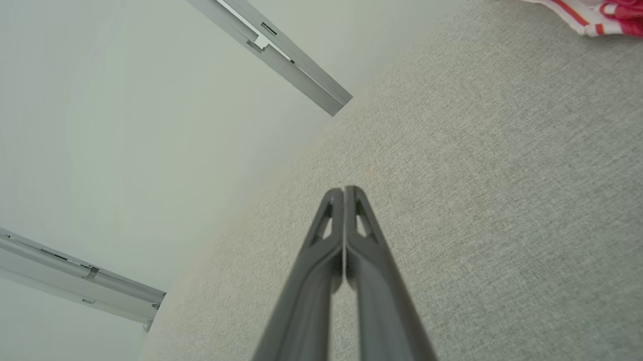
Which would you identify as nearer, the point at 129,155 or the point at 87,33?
the point at 87,33

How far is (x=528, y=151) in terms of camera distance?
18.0 cm

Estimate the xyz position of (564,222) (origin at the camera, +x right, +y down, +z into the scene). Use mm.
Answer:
(116, 20, 148)

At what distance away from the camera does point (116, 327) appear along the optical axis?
114.1 centimetres

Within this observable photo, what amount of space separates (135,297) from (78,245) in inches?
11.49

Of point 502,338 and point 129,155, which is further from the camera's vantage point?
point 129,155

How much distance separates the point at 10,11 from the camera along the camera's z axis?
2.103ft

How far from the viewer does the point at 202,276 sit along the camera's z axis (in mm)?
506

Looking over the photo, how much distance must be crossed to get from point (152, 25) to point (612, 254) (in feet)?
2.632

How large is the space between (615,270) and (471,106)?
0.466 ft

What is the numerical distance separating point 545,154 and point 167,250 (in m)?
1.181

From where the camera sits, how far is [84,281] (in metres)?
1.175

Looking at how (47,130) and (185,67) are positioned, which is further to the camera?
(47,130)

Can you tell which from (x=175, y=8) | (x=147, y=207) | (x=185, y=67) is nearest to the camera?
(x=175, y=8)

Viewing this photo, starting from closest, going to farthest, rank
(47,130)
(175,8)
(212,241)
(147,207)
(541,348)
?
1. (541,348)
2. (212,241)
3. (175,8)
4. (47,130)
5. (147,207)

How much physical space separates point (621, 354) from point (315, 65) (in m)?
0.693

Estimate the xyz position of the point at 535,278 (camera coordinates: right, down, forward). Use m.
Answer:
(0.101, 0.046, 0.147)

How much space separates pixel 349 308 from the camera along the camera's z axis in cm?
22.6

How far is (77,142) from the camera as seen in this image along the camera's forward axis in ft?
2.792

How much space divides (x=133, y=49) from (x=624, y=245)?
84.5cm

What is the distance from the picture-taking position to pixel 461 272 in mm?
176

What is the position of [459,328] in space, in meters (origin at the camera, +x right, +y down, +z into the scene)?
(0.071, 0.076, 0.164)

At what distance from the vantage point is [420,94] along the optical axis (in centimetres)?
29.3
